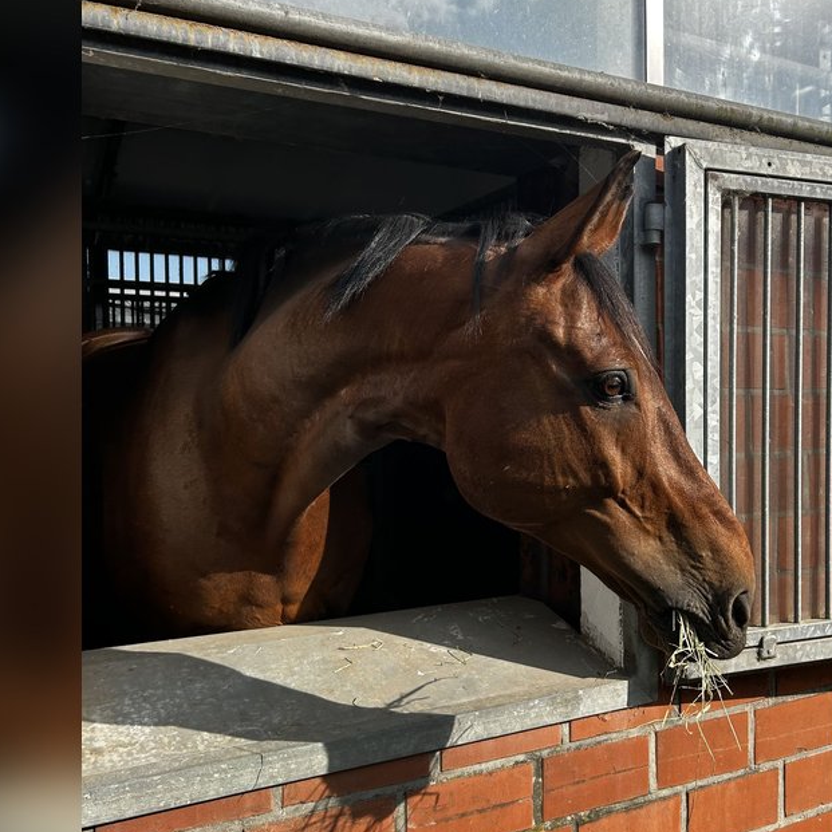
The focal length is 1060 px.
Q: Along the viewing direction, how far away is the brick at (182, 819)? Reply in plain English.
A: It's 1.35 metres away.
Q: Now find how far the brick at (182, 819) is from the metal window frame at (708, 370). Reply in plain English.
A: Roughly 0.98 metres.
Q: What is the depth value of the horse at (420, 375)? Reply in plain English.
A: Around 1.50 metres.
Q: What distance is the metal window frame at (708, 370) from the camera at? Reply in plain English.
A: The depth is 1.66 metres.
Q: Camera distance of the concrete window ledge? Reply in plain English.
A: Approximately 1.54 metres.
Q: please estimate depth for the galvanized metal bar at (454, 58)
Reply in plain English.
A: Roughly 1.50 metres.
